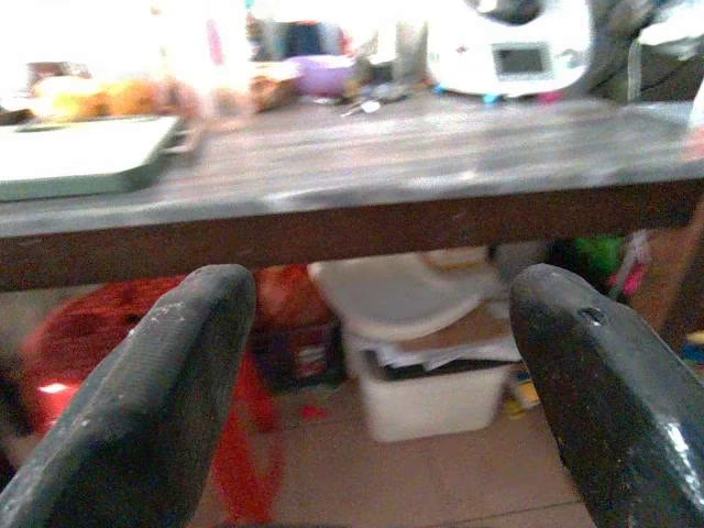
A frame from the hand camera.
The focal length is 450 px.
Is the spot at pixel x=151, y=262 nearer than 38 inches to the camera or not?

yep

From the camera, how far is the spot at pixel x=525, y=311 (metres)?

0.094 metres.

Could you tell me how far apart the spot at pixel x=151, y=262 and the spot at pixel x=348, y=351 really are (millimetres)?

About 737 millimetres apart.

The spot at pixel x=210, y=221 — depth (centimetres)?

Roughly 41.9 centimetres.

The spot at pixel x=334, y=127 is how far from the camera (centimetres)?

The camera is 67.1 centimetres from the spot at pixel x=334, y=127.

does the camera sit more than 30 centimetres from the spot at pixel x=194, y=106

yep

